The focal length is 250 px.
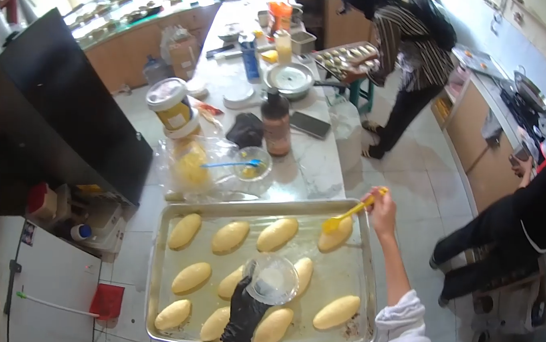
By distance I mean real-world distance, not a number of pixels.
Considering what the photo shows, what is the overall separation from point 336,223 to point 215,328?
1.340ft

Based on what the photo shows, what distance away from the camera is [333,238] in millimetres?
604

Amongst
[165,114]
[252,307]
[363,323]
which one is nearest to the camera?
[252,307]

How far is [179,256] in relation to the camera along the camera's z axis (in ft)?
2.161

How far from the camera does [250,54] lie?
2.982 ft

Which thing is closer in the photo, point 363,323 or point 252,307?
point 252,307

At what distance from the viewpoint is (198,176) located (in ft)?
2.391

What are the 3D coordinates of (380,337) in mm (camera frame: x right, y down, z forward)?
(226, 324, 379)

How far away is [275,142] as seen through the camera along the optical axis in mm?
733

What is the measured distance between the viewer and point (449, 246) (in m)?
1.185

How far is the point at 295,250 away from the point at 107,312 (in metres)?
1.469

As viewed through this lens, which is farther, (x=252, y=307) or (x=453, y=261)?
(x=453, y=261)

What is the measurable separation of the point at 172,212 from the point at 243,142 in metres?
0.318

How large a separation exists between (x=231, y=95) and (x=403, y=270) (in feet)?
2.735

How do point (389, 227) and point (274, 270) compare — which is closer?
point (389, 227)

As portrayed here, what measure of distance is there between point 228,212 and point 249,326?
13.31 inches

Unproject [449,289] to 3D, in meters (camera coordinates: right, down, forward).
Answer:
(1.104, 0.677, 1.096)

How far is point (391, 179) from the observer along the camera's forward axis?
1560 millimetres

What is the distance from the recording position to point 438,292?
3.707ft

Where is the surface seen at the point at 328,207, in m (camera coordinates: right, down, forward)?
(0.152, 0.098, 0.663)

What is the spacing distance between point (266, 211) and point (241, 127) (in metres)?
0.328

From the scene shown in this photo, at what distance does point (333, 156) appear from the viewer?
79.3cm

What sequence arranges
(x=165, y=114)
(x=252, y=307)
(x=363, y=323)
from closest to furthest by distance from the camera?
(x=252, y=307) < (x=363, y=323) < (x=165, y=114)
